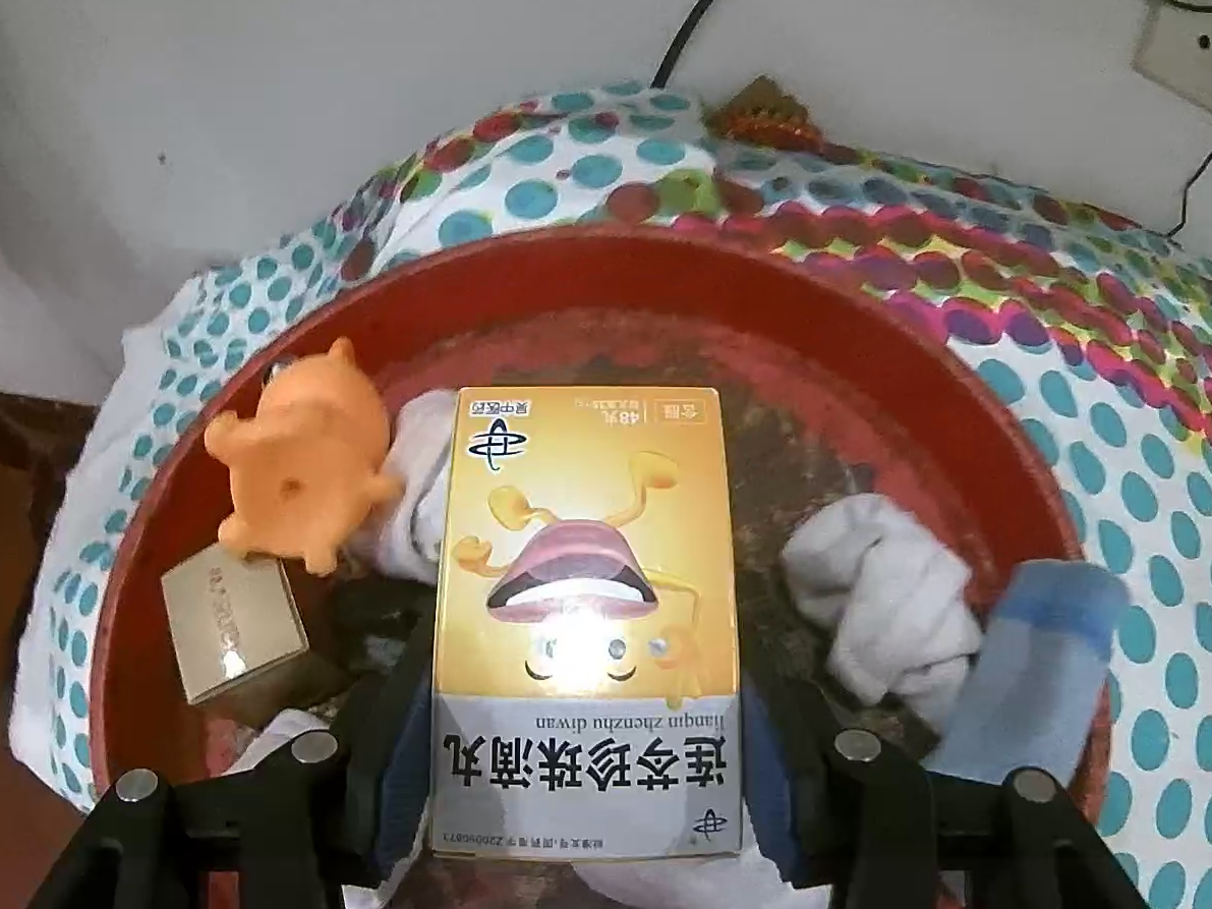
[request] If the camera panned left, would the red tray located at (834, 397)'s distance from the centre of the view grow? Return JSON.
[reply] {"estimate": "yes"}
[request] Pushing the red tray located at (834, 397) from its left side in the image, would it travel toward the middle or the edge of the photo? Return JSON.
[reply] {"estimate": "the edge"}
